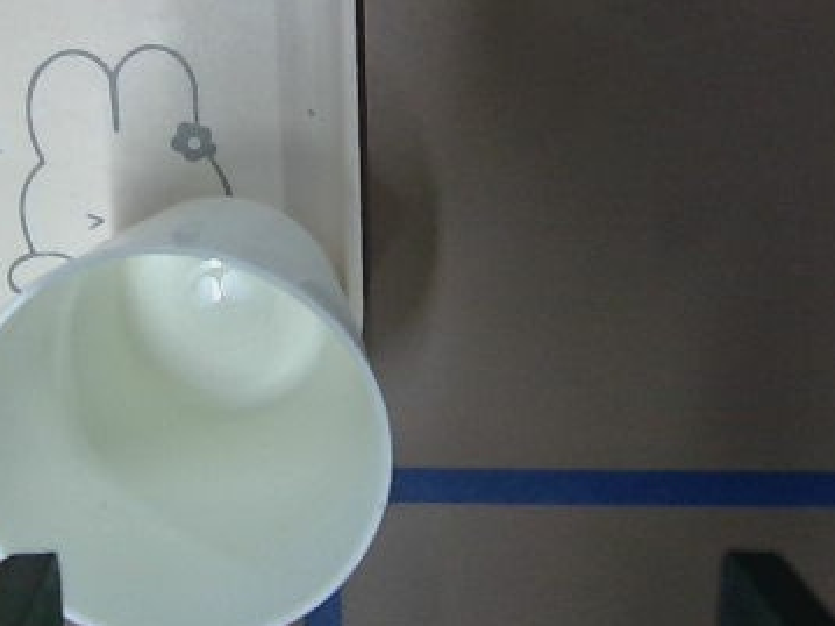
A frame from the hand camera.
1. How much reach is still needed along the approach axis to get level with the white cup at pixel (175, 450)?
Something like 0.091 meters.
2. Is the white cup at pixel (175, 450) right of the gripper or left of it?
The answer is left.
